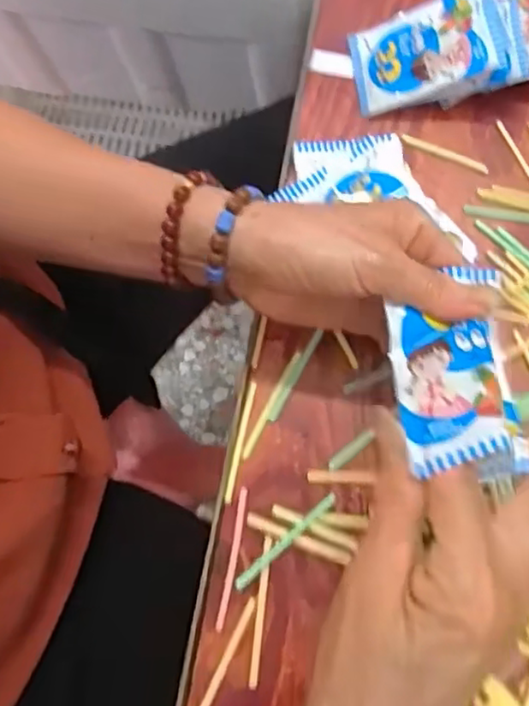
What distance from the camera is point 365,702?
24.0 centimetres

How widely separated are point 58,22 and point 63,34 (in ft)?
0.056

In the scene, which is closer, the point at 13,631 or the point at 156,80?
the point at 13,631

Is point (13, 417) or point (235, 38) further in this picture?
point (235, 38)

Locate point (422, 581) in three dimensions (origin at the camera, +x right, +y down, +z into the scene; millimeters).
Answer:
(57, 76, 239)

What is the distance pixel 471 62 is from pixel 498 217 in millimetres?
104

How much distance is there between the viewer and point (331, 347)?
0.375 meters

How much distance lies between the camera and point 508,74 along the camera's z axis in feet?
1.191

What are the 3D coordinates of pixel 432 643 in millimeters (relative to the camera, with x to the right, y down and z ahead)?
(58, 92, 231)

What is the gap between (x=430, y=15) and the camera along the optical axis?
0.381 meters

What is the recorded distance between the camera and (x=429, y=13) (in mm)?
383

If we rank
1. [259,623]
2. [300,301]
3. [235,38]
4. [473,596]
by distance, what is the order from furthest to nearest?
[235,38], [259,623], [300,301], [473,596]

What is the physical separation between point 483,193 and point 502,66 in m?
0.084

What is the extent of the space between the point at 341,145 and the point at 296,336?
0.126 meters

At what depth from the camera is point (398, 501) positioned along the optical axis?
253 mm

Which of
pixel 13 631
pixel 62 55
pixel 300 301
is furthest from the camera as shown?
pixel 62 55

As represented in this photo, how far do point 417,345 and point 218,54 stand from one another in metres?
0.392

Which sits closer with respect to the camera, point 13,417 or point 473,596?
point 473,596

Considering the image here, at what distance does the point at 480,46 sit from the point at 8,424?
1.145 ft

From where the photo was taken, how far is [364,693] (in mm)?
240

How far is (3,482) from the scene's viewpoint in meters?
0.379

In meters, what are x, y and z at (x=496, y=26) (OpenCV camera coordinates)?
(0.154, -0.217, 0.366)

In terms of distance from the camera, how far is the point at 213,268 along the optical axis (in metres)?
0.295
